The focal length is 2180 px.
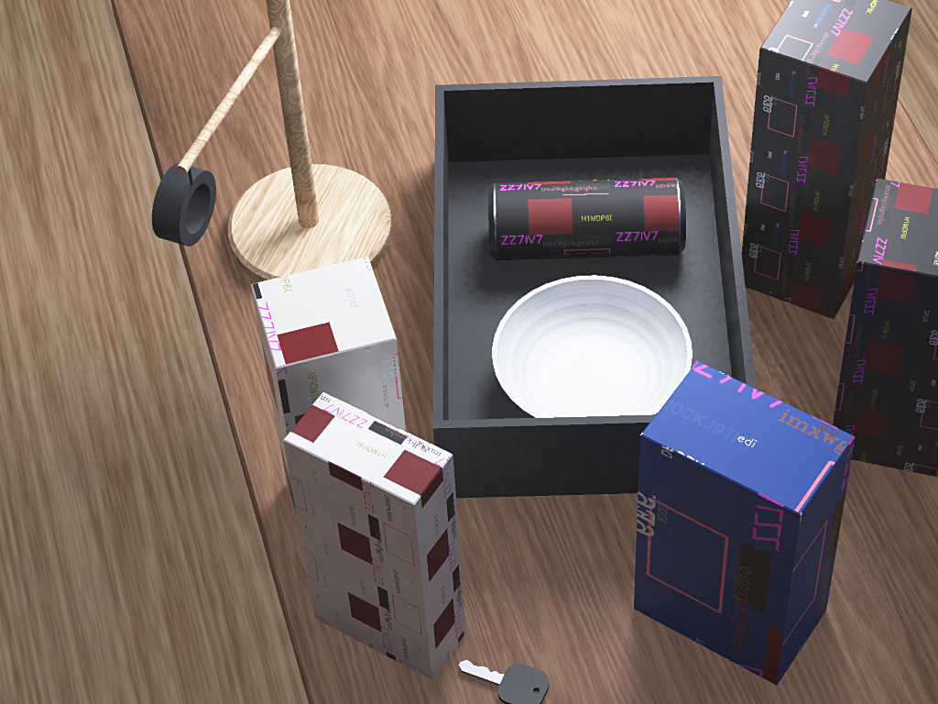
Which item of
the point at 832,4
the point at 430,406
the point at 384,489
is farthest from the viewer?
the point at 430,406

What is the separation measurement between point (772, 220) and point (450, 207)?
244mm

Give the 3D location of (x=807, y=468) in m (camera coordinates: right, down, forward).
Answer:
(0.183, 0.063, 1.179)

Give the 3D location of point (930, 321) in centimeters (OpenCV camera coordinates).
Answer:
(27.1, -1.8, 127.8)

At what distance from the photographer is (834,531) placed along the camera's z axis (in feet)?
4.10

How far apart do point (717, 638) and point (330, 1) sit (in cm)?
64.6

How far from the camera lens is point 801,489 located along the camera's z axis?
117.0cm

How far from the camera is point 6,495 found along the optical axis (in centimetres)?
224.1

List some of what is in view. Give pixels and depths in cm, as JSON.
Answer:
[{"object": "box", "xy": [738, 520], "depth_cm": 119.9}]

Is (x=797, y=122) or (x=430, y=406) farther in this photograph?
(x=430, y=406)

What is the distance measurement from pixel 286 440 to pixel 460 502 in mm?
222

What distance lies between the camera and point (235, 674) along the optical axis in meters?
2.10

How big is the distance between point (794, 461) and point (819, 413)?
25.0 cm

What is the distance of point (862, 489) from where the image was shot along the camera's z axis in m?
1.39

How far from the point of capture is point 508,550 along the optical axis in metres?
1.37

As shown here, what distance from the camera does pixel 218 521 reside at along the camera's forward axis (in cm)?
221.0

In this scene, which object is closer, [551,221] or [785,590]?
[785,590]

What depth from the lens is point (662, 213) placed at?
147.3cm
